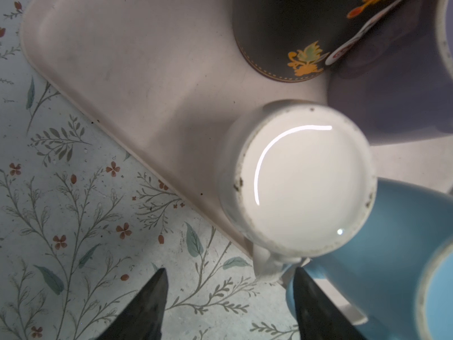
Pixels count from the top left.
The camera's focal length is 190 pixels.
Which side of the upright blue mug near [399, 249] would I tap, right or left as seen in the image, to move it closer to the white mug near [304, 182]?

Right.

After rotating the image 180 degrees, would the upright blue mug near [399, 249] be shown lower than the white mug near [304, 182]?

No.

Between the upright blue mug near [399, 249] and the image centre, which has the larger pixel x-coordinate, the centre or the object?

The object.

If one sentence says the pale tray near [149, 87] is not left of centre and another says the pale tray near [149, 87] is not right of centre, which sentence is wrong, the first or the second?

The first.

